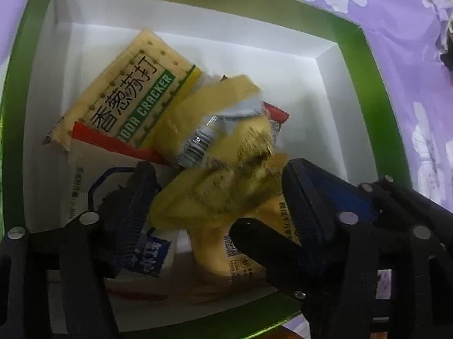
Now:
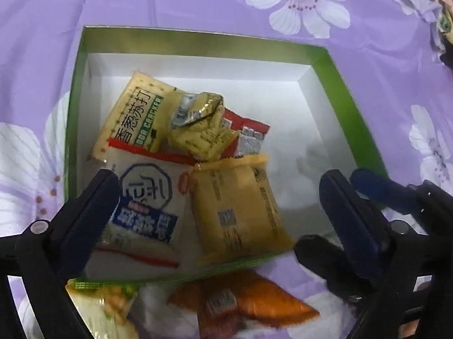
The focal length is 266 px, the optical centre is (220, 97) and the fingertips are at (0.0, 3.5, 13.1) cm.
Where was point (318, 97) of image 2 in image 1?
[341, 84]
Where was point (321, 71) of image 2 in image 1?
[350, 53]
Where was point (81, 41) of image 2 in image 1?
out of view
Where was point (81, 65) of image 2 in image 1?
[40, 6]
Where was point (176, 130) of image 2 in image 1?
[183, 120]
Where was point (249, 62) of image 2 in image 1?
[264, 24]
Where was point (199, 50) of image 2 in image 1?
out of view
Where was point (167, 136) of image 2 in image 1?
[167, 129]
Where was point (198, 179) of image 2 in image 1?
[200, 189]
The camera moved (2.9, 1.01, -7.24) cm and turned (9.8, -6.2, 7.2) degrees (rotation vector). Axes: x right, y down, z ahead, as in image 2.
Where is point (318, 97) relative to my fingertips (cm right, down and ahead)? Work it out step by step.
Same point in image 1: (341, 84)
Lens distortion: large, but it has little effect on this depth
Corrected for the turn = (341, 84) rotated by (-9.8, 6.2, -7.2) degrees = (378, 112)
Disparity in x = 378 - 318 = 60 px
Pixels from centre = 378 - 220 = 158 px
Depth = (focal length * move right - pixels from centre * move ahead) / disparity = (266 * 2.9 - 158 * (-7.24)) / 60 = (771.4 - (-1143.92)) / 60 = 1915.32 / 60 = 31.9 cm
Right of the camera ~ 12.4 cm
Down from the camera ~ 0.0 cm
From the fingertips = (right, down, depth) - fingertips = (12.4, 0.0, 31.9) - (0.0, 3.5, 13.1) = (12.4, -3.5, 18.8) cm
Between the fingers? no
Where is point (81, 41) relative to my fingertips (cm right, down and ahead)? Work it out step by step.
Same point in image 1: out of view, so can't triangulate
Estimated depth ~ 19.1 cm
Right of the camera ~ -11.2 cm
Down from the camera ~ -4.6 cm
From the fingertips = (right, down, depth) - fingertips = (-11.2, -4.6, 19.1) - (0.0, 3.5, 13.1) = (-11.2, -8.1, 6.0) cm
Between the fingers? no
